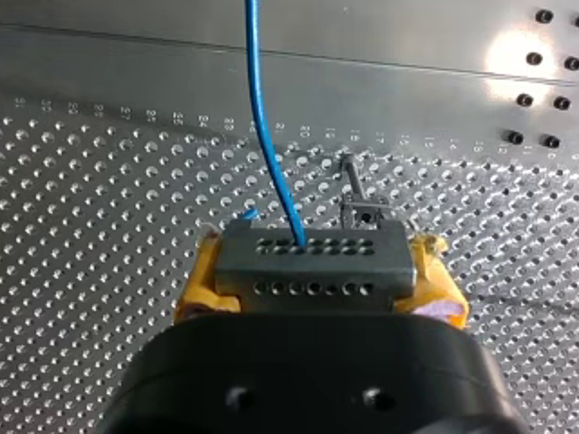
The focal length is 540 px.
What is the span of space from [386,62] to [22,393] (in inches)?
18.59

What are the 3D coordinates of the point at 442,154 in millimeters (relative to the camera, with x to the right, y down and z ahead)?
(128, -52, 453)

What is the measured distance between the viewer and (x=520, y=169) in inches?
17.86

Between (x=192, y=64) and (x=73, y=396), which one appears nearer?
(x=192, y=64)

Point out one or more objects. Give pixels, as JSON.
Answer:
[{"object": "blue cable", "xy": [259, 118]}, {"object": "grey connector", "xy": [310, 275]}]

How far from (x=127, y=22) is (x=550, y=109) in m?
0.341

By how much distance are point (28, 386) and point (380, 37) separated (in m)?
0.470

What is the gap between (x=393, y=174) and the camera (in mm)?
461

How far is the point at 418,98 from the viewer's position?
1.439 ft

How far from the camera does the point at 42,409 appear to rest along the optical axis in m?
0.563

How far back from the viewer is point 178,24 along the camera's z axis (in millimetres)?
430

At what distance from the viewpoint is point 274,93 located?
0.444m

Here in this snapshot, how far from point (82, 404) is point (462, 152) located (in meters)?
0.442

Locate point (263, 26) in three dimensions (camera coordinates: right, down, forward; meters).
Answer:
(-0.020, -0.147, 0.426)

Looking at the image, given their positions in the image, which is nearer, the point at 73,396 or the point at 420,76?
the point at 420,76

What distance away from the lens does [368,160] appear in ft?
1.502

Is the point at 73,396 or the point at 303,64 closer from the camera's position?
the point at 303,64

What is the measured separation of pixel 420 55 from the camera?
0.428m
